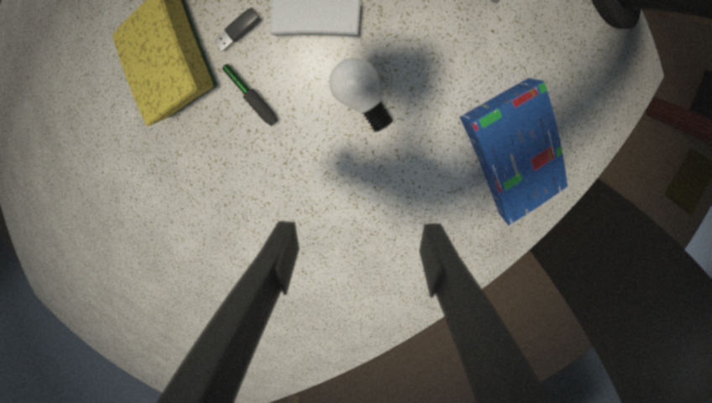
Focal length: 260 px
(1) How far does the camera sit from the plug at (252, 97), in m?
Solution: 0.171 m from the camera.
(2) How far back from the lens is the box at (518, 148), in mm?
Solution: It's 177 mm away.
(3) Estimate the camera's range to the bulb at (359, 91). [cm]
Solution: 15.1 cm from the camera.
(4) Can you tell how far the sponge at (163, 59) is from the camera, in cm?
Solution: 12.8 cm or so.
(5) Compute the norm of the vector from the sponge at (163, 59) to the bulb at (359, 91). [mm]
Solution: Just about 143 mm.
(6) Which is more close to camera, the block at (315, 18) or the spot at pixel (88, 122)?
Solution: That's the block at (315, 18).
